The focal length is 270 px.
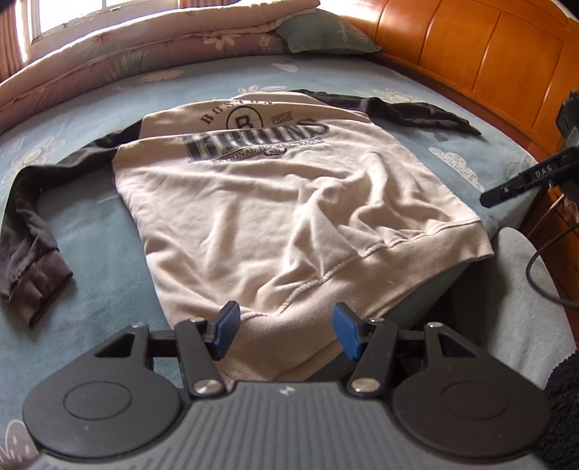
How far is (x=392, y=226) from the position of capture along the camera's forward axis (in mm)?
284

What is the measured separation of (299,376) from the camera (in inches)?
7.22

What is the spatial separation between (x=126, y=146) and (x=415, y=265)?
1.297ft

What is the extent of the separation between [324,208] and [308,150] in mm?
145

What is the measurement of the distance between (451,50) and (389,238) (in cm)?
96.4

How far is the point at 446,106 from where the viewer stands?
67.9 cm

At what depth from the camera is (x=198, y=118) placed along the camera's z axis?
38.1cm

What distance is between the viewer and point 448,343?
0.262ft

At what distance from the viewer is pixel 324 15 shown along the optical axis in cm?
84.0

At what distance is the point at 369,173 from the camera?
350mm

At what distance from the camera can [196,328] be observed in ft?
0.328

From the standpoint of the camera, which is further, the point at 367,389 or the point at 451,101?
the point at 451,101

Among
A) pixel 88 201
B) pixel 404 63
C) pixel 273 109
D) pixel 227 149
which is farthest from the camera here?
pixel 404 63

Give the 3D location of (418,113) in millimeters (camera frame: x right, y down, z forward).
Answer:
(304, -305, 524)

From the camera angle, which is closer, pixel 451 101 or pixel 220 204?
pixel 220 204

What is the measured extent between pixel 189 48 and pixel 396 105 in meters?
0.757

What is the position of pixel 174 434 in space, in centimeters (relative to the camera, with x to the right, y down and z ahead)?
(-2.2, 3.8, 4.0)

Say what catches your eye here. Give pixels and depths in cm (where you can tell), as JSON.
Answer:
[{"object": "folded pink quilt", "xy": [119, 54], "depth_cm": 62.5}, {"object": "blue floral sheet", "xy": [108, 224], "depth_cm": 25.6}, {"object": "wooden headboard", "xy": [488, 65]}, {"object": "green pillow", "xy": [325, 32], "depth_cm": 82.4}, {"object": "black cable", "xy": [528, 273]}, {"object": "cream sweatshirt", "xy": [261, 202], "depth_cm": 29.5}]
